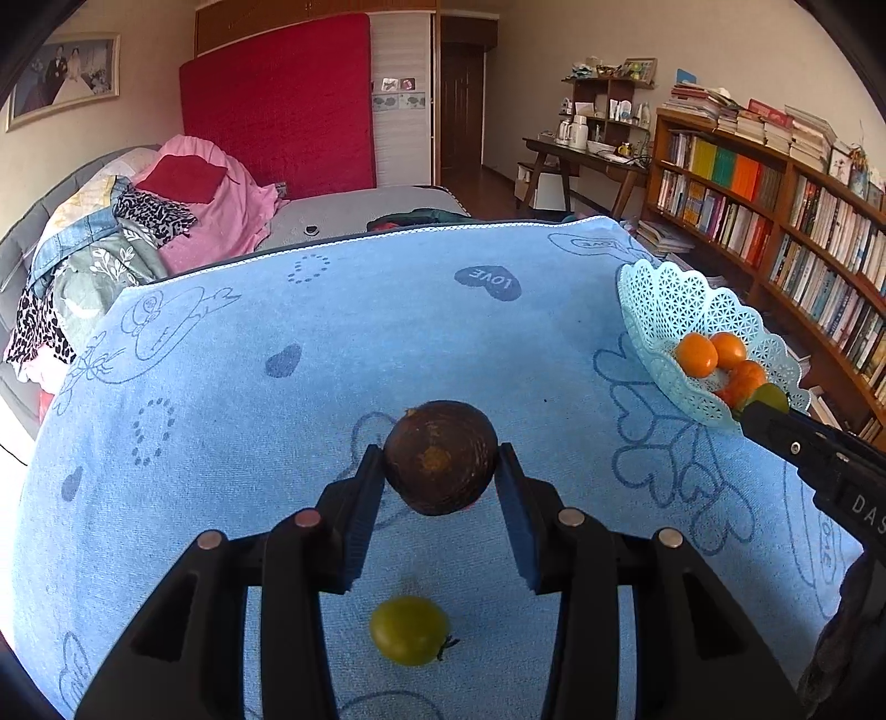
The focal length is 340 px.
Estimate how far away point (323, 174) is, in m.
2.463
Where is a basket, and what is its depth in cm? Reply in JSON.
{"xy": [665, 303], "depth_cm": 28.7}
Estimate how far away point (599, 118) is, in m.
1.614
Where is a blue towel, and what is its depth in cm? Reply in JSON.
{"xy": [222, 393], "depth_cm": 22.6}
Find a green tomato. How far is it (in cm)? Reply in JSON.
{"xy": [410, 628], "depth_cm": 10.9}
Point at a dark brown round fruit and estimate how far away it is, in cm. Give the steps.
Pixel: (441, 451)
Edge pixels: (385, 463), (496, 452)
Apparent size = √((496 − 385)² + (463 − 452)²) = 112 px
Real size ≈ 3.9 cm
Distance from the camera = focal length × real size / apparent size = 340 × 3.9 / 112 = 11.8 cm
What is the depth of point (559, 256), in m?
0.391
